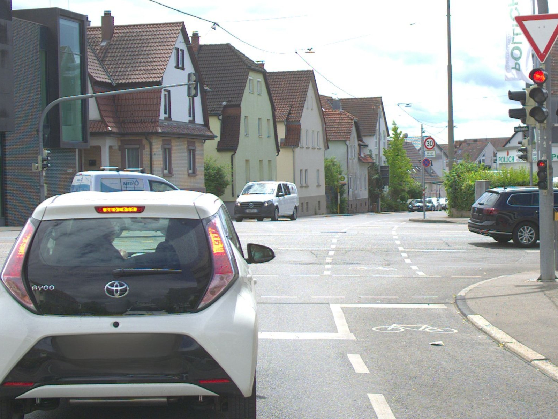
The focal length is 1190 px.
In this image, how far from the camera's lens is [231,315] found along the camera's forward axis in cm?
677

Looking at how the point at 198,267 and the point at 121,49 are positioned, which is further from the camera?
the point at 121,49

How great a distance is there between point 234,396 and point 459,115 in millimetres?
53836

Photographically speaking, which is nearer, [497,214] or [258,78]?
[497,214]

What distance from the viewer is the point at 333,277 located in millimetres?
20161

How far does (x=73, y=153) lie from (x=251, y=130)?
2443 cm

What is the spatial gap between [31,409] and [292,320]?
6.89 meters

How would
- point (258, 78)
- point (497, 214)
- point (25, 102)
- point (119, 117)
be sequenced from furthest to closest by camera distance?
point (258, 78)
point (119, 117)
point (25, 102)
point (497, 214)

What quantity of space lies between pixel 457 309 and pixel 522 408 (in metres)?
6.64

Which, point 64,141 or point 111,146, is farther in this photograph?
point 111,146

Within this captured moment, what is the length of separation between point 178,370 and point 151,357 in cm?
20

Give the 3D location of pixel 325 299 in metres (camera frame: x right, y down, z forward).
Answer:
(0.63, 1.22, 16.22)

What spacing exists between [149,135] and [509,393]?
5585 centimetres

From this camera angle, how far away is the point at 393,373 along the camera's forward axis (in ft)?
32.3

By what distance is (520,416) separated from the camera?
325 inches

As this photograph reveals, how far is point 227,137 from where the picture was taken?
77138 millimetres

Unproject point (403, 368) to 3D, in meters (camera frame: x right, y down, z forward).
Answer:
(1.08, 1.37, 10.32)

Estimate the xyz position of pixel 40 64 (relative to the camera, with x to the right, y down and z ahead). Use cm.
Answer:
(-1031, -621, 5185)

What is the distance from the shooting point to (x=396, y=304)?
1565 centimetres

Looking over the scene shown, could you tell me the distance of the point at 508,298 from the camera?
1573 cm

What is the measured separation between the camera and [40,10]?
53.7 meters

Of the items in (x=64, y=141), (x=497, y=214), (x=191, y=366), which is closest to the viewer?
(x=191, y=366)

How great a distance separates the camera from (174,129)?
6394 centimetres
